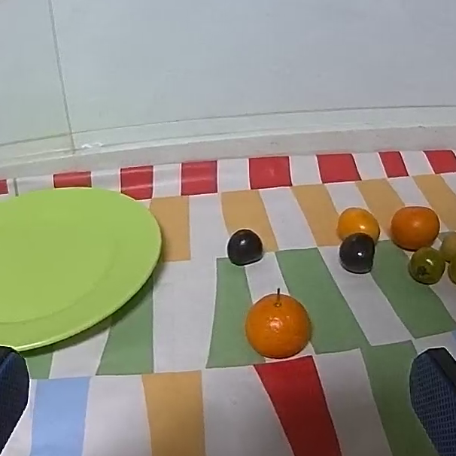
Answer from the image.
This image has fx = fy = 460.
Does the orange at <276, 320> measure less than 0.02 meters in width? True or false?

False.

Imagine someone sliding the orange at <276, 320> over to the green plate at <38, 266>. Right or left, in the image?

left

